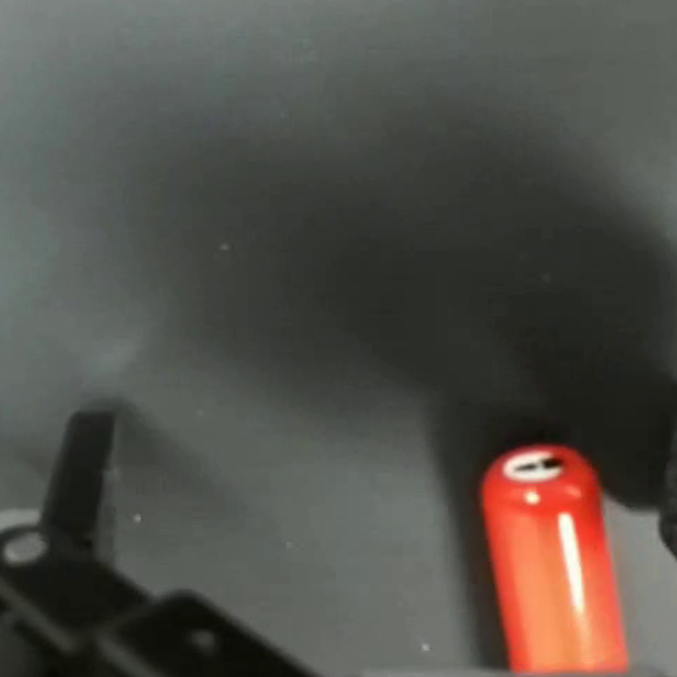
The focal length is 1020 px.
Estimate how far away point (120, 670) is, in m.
0.089
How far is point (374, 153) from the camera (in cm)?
15.4
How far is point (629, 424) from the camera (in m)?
0.166
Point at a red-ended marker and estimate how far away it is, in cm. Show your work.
Pixel: (540, 485)
Edge pixels: (494, 571), (608, 553)
Apparent span = sqrt((608 - 494)^2 + (571 - 553)^2) = 115 px
True span ≈ 1.8 cm
Distance from the camera = focal length * true span / apparent span = 1020 * 1.8 / 115 = 16.0 cm
